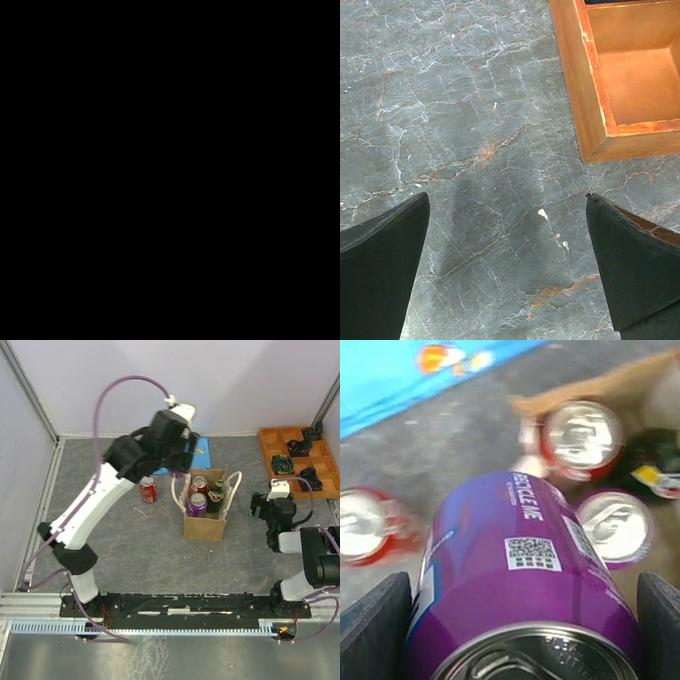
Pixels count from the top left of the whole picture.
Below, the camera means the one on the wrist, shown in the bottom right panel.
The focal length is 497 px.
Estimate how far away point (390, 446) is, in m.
0.50
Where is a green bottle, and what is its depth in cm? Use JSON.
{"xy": [676, 456], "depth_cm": 34.8}
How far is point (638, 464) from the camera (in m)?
0.38
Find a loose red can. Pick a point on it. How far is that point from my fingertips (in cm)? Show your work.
Where the fingertips would meet: pixel (526, 582), depth ≈ 14.9 cm
Loose red can: pixel (355, 526), depth ≈ 38.2 cm
Forward = object depth − fingertip depth = 38.2 − 14.9 = 23.3 cm
Right of the fingertips ≈ -13.5 cm
Down from the fingertips ≈ -1.3 cm
Distance = √(forward² + right² + down²) = √(23.3² + (-13.5)² + (-1.3)²) = 27.0 cm
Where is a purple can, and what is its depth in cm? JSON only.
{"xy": [524, 646], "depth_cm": 10.8}
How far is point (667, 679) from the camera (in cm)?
11.1
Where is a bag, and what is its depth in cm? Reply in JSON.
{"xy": [609, 386], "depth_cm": 36.8}
